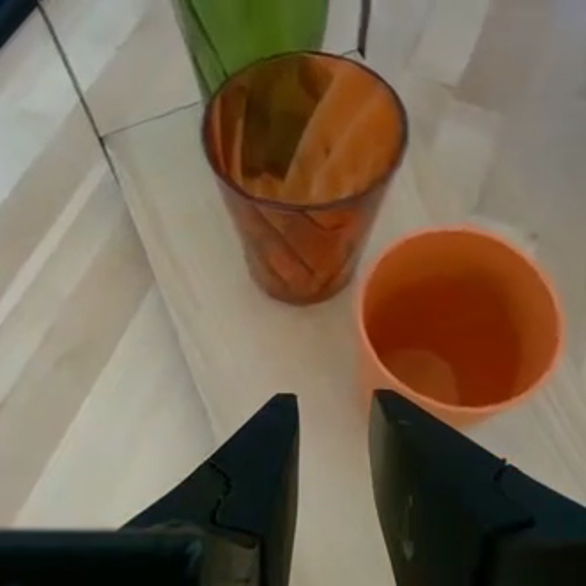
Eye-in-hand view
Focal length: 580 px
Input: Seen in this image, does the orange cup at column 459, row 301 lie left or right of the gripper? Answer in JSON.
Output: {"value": "right"}
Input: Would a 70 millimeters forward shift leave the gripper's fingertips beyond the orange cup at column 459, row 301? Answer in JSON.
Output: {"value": false}
